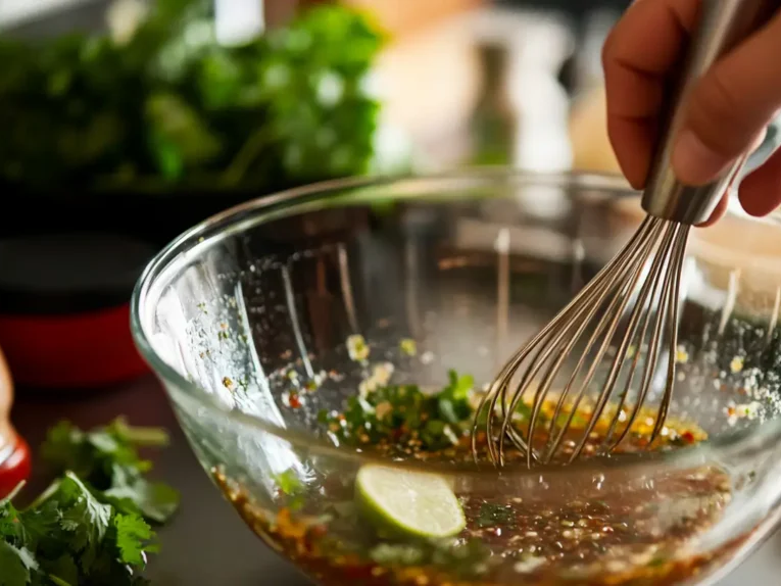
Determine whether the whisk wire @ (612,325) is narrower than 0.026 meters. No.
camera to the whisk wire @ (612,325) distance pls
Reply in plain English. The distance between the lens and the whisk wire @ (612,325) is 0.541 meters.
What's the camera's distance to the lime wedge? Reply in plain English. From the lens, the lime wedge is about 0.480 meters away.
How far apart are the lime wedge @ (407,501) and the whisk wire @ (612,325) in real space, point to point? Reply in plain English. The distance from the lime wedge @ (407,501) to the whisk wire @ (612,325) is 0.099 meters.
